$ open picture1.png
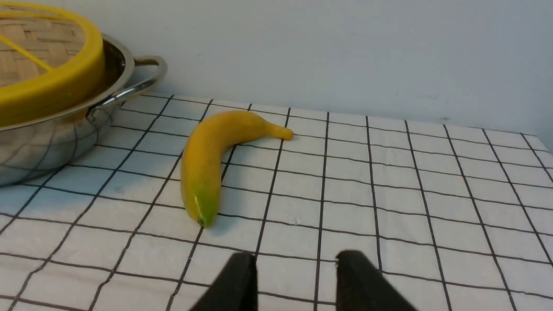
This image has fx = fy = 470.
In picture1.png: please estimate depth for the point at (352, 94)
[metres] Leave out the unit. 0.567
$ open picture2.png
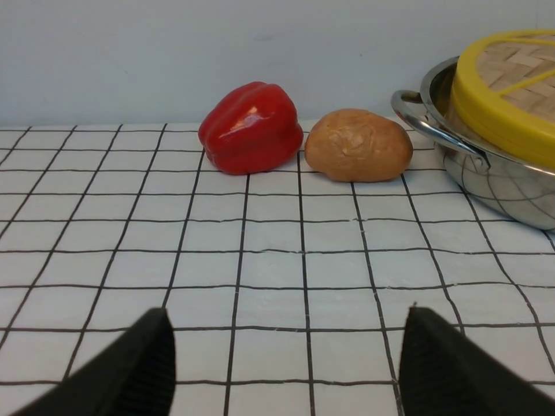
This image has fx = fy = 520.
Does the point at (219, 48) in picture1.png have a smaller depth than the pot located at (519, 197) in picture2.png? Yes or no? no
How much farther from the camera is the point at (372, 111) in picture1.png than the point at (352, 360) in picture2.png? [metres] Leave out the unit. 0.267
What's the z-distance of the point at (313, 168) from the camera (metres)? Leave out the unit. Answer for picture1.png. 0.468
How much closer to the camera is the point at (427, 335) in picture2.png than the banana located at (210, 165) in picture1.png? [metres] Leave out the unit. 0.305
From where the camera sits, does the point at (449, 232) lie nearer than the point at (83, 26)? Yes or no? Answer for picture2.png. yes
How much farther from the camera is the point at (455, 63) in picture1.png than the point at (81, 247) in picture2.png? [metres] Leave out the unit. 0.137
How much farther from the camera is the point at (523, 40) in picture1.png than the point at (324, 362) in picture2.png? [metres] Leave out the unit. 0.204
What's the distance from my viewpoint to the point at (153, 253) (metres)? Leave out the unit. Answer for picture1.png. 0.351
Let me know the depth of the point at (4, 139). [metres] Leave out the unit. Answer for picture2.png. 0.541
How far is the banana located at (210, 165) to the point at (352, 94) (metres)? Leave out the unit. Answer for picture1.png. 0.234
